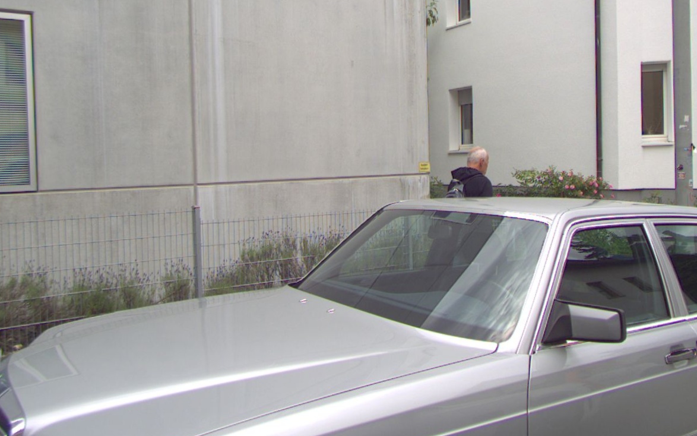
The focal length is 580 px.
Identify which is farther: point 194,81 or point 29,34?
point 194,81

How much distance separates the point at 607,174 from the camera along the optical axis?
11756 mm

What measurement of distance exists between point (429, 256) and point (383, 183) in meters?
4.88

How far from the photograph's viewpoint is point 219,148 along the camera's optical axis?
664 centimetres

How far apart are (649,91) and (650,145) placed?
14.5 ft

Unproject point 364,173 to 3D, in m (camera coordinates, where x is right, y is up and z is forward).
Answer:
(0.22, 0.62, 8.32)

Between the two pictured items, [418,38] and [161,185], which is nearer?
[161,185]

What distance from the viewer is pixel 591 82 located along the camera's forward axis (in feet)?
38.8

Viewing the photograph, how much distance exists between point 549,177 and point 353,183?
16.5 feet

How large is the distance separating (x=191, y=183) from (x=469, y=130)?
976 centimetres

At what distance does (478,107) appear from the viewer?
47.4ft

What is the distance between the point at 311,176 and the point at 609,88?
7058 mm

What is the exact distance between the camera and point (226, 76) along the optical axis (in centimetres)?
662

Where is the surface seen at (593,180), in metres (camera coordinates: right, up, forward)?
(4.56, 0.68, 11.12)

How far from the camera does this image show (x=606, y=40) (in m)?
11.5

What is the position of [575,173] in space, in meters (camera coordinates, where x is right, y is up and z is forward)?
(4.70, 0.90, 12.33)

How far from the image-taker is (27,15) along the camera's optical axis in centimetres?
538

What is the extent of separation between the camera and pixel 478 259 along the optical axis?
143 inches

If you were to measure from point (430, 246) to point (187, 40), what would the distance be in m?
4.03

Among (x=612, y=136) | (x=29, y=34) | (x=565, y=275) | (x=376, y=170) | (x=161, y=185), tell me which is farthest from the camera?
(x=612, y=136)

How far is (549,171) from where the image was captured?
12.8 meters

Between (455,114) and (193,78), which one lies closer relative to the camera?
(193,78)

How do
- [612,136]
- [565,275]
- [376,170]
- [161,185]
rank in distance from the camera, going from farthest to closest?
[612,136], [376,170], [161,185], [565,275]
